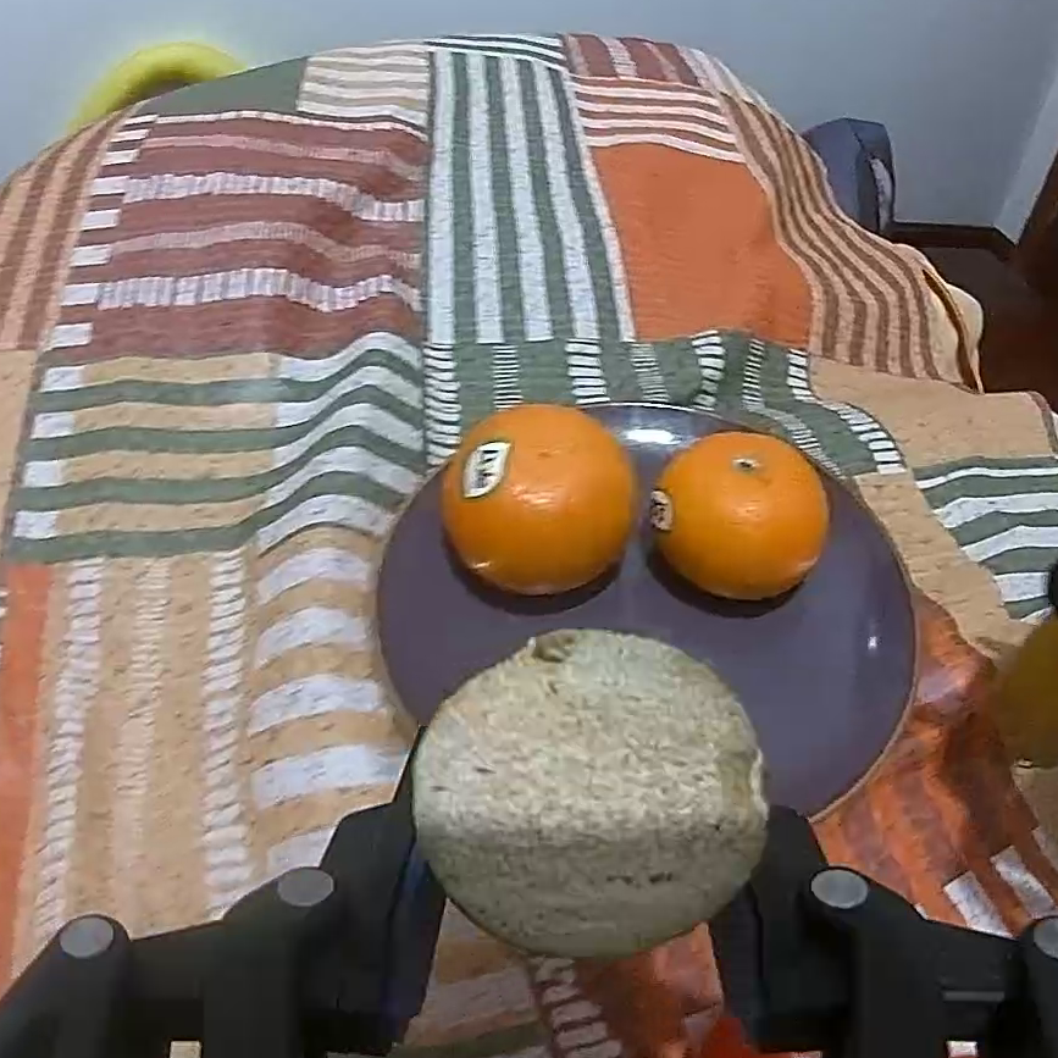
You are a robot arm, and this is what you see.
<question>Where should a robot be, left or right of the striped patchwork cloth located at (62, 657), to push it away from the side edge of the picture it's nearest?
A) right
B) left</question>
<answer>B)</answer>
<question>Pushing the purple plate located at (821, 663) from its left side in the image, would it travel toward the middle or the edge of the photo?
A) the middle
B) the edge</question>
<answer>B)</answer>
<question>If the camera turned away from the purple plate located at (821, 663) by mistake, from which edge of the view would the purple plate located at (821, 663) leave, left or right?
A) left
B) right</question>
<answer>B)</answer>
